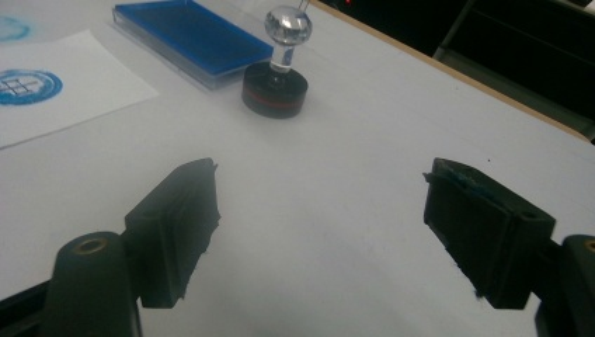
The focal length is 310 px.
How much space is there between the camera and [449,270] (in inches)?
7.19

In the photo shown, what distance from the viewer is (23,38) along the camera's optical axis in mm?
237

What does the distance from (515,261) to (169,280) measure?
7.7 centimetres

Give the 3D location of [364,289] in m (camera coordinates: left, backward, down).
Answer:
(-0.035, -0.159, 0.064)

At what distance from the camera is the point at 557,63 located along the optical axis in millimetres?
1282

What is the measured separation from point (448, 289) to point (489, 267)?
0.117 meters

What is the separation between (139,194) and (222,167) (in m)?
0.050

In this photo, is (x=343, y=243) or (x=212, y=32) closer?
(x=343, y=243)

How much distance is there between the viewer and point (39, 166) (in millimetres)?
162

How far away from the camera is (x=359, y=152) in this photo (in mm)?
242

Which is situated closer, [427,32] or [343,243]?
[343,243]

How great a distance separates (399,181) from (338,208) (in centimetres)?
6.3

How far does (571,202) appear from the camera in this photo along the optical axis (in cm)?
27.1

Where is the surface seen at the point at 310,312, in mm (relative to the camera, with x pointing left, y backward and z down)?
(-7, -144, 68)

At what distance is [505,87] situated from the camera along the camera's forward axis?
1436 mm

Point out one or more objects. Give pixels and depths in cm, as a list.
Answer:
- round stamp (277, 83): 23.7 cm
- white paper sheet (56, 98): 20.1 cm

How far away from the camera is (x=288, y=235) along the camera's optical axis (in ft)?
0.563
